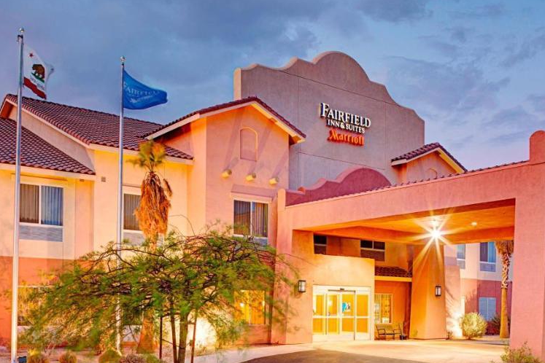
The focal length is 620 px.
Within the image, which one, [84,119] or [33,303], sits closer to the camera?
[33,303]

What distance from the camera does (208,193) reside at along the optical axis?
25.8 m

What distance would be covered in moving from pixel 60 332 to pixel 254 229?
15735mm

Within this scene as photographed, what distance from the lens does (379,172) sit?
3115cm

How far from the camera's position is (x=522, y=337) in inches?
685

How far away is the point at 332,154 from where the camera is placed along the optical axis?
106ft

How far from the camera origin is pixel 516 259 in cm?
1773

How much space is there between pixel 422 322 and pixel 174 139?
15725mm

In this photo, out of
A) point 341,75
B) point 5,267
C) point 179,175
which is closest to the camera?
point 5,267

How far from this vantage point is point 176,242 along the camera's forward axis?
1325cm

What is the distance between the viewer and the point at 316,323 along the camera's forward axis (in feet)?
91.3

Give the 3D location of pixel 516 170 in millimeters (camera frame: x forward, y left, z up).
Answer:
(17793, -7047, 320)

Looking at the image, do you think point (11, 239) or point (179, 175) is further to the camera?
point (179, 175)

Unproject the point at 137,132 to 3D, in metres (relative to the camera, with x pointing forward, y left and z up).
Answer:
(29.62, 6.42, 2.33)

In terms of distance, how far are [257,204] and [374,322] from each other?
29.2ft

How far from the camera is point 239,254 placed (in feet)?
43.9

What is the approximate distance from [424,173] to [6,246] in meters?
23.0

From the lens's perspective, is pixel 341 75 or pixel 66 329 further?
pixel 341 75

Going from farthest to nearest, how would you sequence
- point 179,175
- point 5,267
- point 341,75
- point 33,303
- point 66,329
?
point 341,75
point 179,175
point 5,267
point 33,303
point 66,329

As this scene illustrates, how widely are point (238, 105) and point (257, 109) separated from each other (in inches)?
51.3

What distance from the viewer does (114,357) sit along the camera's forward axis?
641 inches

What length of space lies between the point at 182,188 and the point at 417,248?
13404 millimetres

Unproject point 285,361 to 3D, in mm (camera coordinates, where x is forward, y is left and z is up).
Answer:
(20851, -450, -6157)
